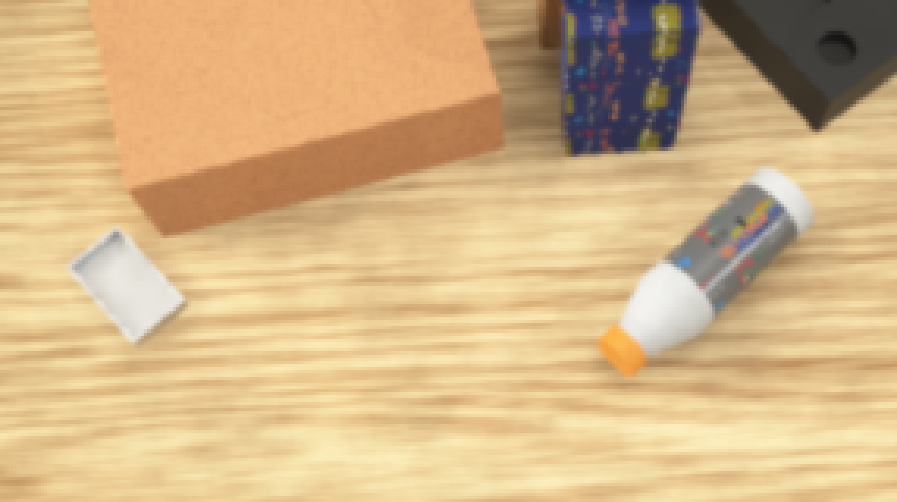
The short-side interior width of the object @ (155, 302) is 0.036 metres.
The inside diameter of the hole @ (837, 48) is 0.026 metres.
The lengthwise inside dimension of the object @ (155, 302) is 0.065 metres.
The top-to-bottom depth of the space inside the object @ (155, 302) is 0.008 metres.
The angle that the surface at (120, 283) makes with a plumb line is 89°.
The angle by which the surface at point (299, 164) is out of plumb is 0°.
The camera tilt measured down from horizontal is 67°.
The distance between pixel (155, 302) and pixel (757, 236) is 0.376 metres.
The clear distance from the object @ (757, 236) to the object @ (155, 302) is 0.258 metres.
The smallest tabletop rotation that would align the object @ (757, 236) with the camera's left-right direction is 43°.
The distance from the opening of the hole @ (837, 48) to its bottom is 0.013 metres.
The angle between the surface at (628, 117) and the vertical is 0°.
